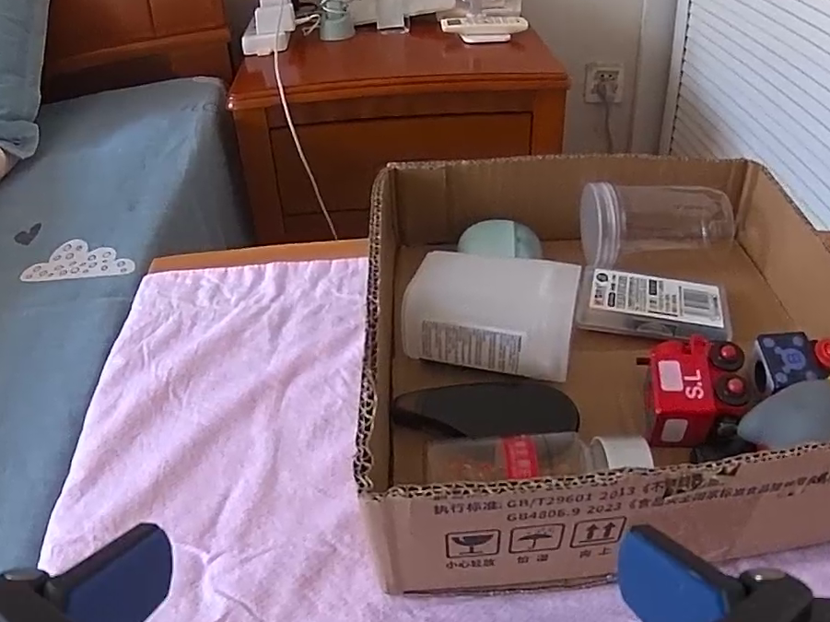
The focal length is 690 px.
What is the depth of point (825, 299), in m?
0.326
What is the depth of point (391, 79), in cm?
87.3
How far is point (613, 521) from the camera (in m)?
0.243
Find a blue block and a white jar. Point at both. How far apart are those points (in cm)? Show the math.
Blue block: at (787, 359), depth ≈ 30.1 cm
White jar: at (492, 316), depth ≈ 32.0 cm
Difference across the image ≈ 15.0 cm
Depth difference = 32.0 - 30.1 = 1.9 cm
Straight-line distance = sqrt(difference across the image^2 + depth difference^2) = sqrt(15.0^2 + 1.9^2) = 15.1 cm
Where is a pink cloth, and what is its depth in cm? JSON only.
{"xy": [239, 450], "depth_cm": 34.9}
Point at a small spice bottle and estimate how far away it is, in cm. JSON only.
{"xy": [524, 456], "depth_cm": 26.0}
